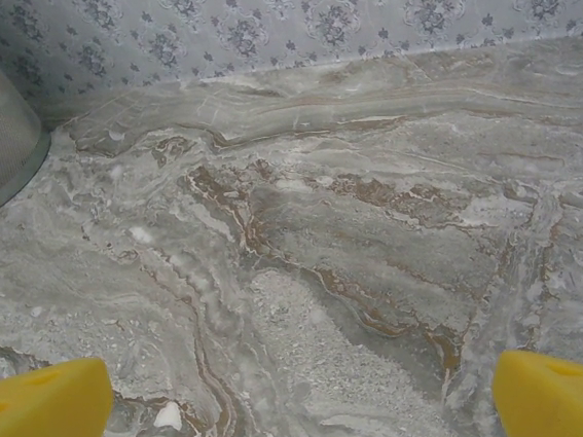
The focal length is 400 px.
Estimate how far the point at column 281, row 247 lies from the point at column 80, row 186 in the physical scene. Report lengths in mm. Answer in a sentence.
The distance of the point at column 80, row 186 from the point at column 281, row 247 is about 268 mm.
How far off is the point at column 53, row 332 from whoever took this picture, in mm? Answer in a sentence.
The estimated depth of the point at column 53, row 332 from the camera is 349 mm.
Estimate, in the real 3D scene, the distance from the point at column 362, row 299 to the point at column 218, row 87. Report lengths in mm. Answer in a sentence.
The distance separating the point at column 362, row 299 and the point at column 218, row 87 is roughly 349 mm.
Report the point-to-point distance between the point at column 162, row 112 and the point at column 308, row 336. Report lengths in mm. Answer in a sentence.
The segment joining the point at column 162, row 112 and the point at column 308, row 336 has a length of 360 mm.
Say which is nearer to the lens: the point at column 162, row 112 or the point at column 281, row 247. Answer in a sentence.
Of the point at column 162, row 112 and the point at column 281, row 247, the camera is closer to the point at column 281, row 247.
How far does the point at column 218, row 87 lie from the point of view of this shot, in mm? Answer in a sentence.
In camera coordinates, the point at column 218, row 87 has a depth of 519 mm.
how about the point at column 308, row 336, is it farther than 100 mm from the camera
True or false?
true
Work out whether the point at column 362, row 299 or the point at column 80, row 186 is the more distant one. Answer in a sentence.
Comparing how far the point at column 362, row 299 and the point at column 80, row 186 are from the camera, the farther is the point at column 80, row 186.
